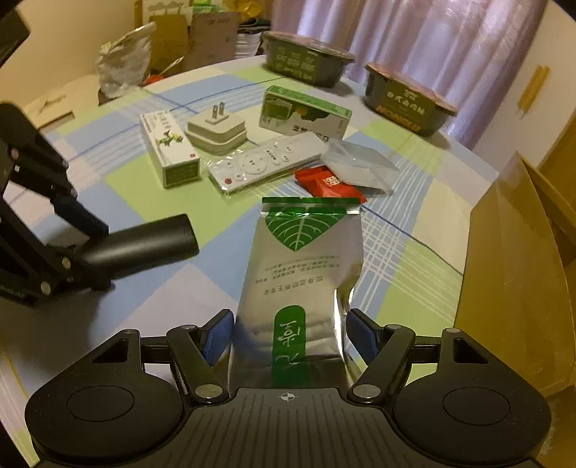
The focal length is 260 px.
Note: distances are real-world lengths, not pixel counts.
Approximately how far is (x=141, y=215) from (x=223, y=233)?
78mm

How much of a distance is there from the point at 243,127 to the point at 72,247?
0.232m

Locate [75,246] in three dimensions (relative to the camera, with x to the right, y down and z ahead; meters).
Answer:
(-0.164, -0.001, 0.161)

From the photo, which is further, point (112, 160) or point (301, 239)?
point (112, 160)

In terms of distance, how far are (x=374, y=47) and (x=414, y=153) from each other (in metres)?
1.163

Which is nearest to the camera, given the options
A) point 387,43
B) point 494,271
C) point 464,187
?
point 494,271

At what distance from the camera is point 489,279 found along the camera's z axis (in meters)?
0.191

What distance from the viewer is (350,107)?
459 millimetres

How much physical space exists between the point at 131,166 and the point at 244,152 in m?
0.126

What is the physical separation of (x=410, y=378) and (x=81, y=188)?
342 millimetres

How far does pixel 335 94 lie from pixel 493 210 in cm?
38.6

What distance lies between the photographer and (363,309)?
0.679 feet

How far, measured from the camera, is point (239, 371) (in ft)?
0.362

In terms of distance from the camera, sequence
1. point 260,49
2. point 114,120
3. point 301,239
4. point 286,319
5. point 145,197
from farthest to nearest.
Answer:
point 260,49
point 114,120
point 145,197
point 301,239
point 286,319

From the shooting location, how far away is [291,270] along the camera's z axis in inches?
5.14

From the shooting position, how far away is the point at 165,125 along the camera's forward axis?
0.853 feet

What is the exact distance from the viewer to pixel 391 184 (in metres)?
0.317

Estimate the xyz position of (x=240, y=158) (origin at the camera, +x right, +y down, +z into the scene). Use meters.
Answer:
(-0.049, -0.092, 0.266)

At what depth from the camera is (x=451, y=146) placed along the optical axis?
49.4 cm

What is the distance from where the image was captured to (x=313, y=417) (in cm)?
4.9

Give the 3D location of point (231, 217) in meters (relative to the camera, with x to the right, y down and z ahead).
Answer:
(-0.049, -0.026, 0.233)

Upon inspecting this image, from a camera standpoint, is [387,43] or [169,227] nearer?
[169,227]
